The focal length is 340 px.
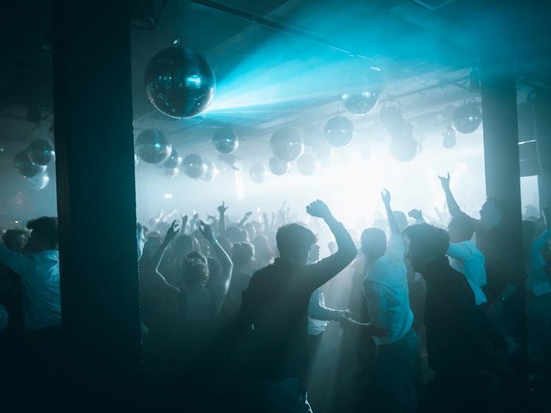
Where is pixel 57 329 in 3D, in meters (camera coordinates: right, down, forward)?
(-1.80, 1.01, 2.91)

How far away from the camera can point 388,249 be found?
313cm

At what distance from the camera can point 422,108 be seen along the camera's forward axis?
807cm

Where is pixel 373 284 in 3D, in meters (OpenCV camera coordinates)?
(0.75, 0.60, 2.60)

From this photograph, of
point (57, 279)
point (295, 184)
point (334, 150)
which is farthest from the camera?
point (295, 184)

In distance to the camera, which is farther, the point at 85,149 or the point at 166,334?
the point at 166,334

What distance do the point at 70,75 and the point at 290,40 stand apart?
10.6 feet

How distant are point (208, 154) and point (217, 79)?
8492 mm

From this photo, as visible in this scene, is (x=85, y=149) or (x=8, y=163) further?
(x=8, y=163)

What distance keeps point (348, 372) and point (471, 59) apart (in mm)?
4187

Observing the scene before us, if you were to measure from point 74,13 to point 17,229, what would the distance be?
12.1 feet

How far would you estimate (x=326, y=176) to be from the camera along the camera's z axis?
1608cm

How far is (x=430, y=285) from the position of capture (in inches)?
85.4

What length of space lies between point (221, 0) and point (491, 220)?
3573mm

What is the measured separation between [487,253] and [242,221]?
14.2 ft

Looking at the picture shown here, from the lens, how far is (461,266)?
3.12 metres

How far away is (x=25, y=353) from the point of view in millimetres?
2947

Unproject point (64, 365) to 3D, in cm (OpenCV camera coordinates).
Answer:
(-93, 70, 155)

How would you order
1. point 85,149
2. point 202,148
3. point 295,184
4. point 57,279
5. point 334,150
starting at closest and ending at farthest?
point 85,149 → point 57,279 → point 334,150 → point 202,148 → point 295,184

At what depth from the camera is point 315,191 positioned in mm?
17918

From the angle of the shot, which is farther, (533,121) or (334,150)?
(334,150)

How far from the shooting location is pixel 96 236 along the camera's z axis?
1.53 meters

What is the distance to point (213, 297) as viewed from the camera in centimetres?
319
